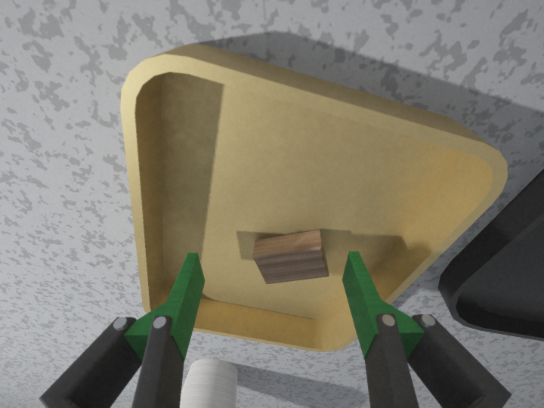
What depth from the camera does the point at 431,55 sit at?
0.296ft

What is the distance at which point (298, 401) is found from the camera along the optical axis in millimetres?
330

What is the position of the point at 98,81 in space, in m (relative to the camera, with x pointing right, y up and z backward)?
(-0.069, 0.048, -0.102)

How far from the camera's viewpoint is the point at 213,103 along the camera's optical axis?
101 mm

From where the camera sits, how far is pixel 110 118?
111mm

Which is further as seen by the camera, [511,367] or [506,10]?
[511,367]

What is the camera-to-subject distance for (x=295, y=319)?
194mm

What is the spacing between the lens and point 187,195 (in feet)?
0.428

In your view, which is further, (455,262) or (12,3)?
(455,262)

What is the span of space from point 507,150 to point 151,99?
14.6cm

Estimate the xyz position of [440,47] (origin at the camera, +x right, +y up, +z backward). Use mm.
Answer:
(58, 54, -88)

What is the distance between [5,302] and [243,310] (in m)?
0.203

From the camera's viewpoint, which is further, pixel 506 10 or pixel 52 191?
pixel 52 191

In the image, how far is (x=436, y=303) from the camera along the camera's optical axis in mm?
181

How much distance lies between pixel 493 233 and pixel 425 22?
0.108 metres

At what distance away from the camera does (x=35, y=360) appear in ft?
0.956

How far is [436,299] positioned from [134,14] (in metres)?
0.226
